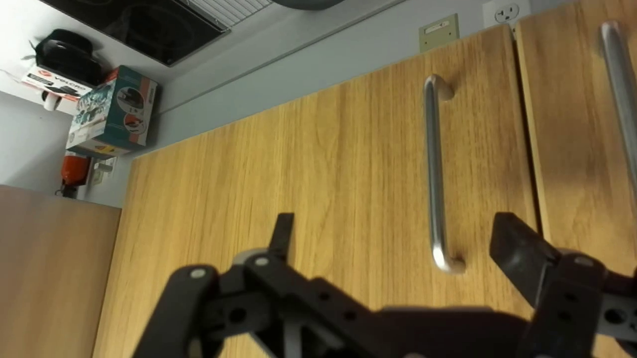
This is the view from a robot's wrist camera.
**Question:** Find the distance between the cabinet door at (323,189) and the spot at pixel (268,120). Round it. Spell it out.
**Answer:** nine centimetres

**Question:** Who's farther from the camera here, the spot at pixel (119,84) or the cabinet door at (323,189)?
**Answer:** the spot at pixel (119,84)

**Question:** Going by depth from the camera, is the spot at pixel (175,326) the nearer one relative to the spot at pixel (268,120)? Write 1 for yes and 0 for no.
**Answer:** 1

**Question:** How far from the camera would you say the spot at pixel (354,335) is? Round it. Spell it out.
**Answer:** eight centimetres

**Question:** The spot at pixel (62,310) is how far from the camera? Round it. Spell it out.
**Answer:** thirty-nine centimetres

**Question:** Give the depth of the spot at pixel (18,158) relative to the camera. Round it. Spell it out.
**Answer:** one hundred thirty-nine centimetres

**Question:** What's the distance to the spot at pixel (519,66) from the camera position? Round it. Spell it out.
**Answer:** twenty-one centimetres

